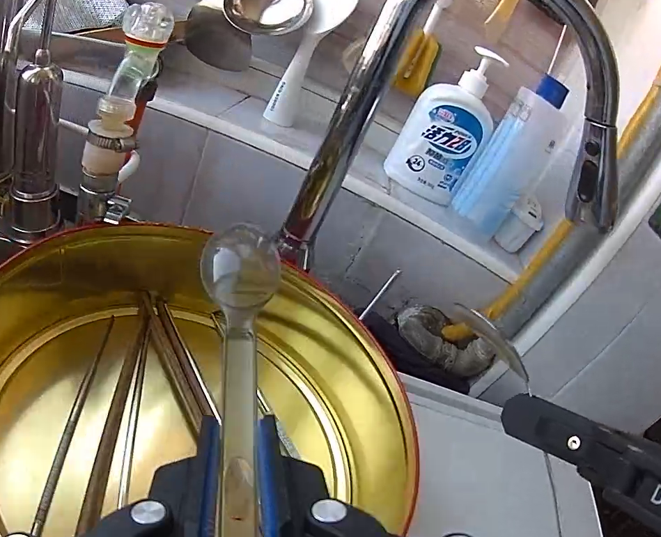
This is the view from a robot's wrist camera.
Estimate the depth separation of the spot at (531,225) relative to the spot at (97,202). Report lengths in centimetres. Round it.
23 cm farther.
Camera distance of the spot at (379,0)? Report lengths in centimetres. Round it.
Approximately 43 cm.
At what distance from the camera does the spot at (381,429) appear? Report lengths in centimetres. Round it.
27 cm, roughly.
